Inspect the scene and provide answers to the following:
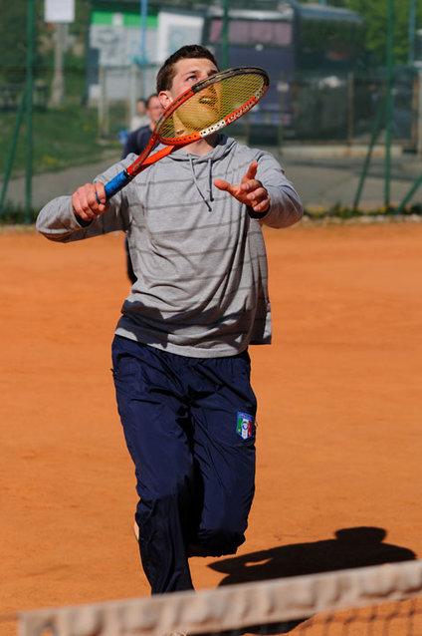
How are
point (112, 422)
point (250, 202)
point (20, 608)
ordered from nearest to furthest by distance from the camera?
1. point (250, 202)
2. point (20, 608)
3. point (112, 422)

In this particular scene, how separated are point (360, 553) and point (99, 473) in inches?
105

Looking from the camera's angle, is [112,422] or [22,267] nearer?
[112,422]

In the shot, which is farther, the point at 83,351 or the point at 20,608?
the point at 83,351

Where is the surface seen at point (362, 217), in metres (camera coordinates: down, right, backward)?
(-1.60, 2.43, -36.28)

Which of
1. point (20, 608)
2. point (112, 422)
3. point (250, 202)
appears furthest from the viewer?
point (112, 422)

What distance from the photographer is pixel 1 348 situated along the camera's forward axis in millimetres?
18969

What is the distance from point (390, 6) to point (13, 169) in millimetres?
6795

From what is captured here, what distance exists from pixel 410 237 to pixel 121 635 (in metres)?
28.3

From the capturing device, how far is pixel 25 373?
56.9 ft

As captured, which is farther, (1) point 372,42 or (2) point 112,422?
(1) point 372,42

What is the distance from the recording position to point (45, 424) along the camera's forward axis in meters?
14.6

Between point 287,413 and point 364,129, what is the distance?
75.5ft

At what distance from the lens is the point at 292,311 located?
72.9ft

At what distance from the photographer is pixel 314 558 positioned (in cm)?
1007

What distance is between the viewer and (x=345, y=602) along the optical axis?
5.22 meters

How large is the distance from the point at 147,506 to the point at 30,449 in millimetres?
5718

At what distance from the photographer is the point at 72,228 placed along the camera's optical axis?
25.8 ft

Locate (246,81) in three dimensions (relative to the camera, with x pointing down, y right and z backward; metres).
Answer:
(-0.86, 0.13, -8.23)

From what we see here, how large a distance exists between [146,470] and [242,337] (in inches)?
29.2

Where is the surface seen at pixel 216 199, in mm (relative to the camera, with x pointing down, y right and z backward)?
(-416, 19, -7984)

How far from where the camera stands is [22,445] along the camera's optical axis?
13.6 meters

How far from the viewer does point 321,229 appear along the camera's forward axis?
113 ft
